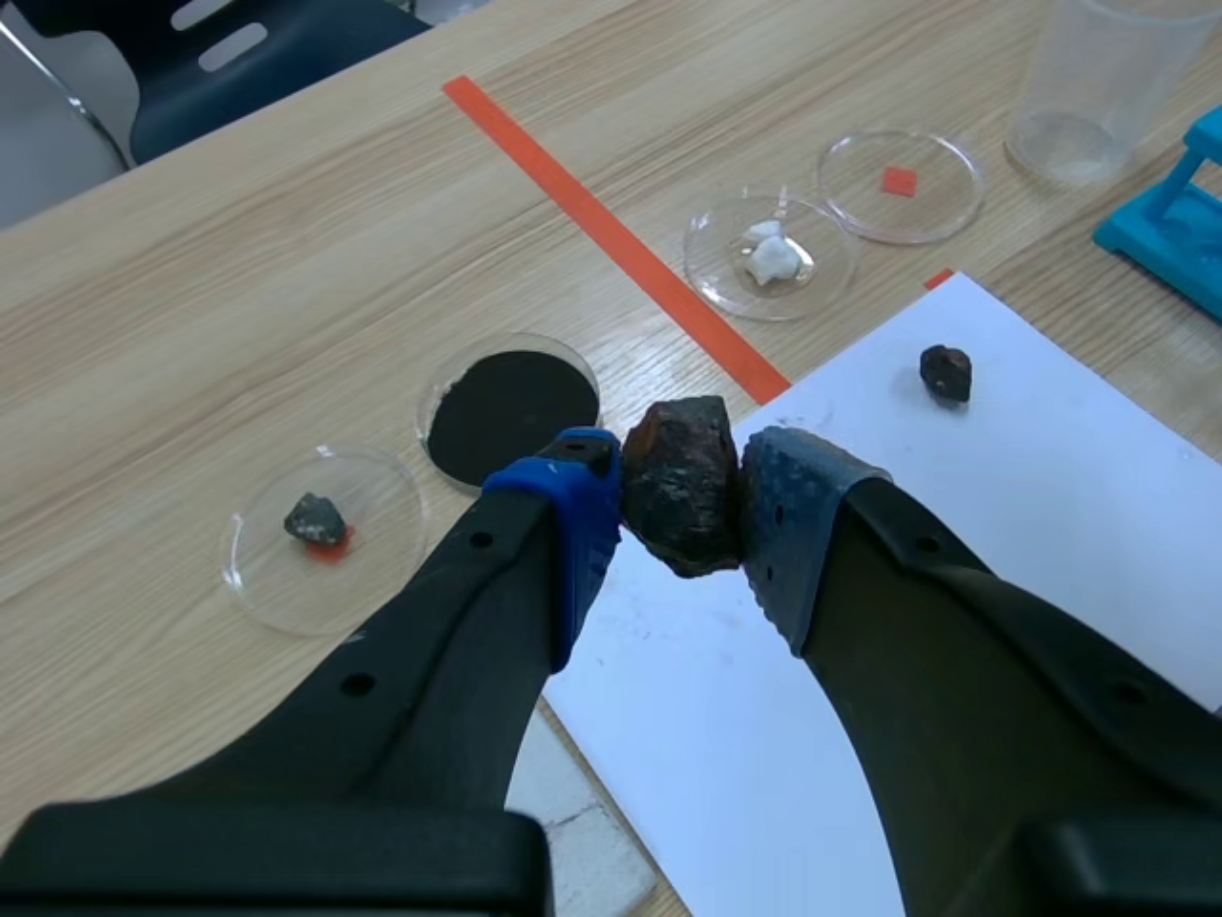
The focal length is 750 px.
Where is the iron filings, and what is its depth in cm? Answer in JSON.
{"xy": [510, 407], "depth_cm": 36.9}
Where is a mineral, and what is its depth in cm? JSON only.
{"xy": [680, 484], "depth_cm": 14.0}
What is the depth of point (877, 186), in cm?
42.9
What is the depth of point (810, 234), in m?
0.415
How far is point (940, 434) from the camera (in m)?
0.349
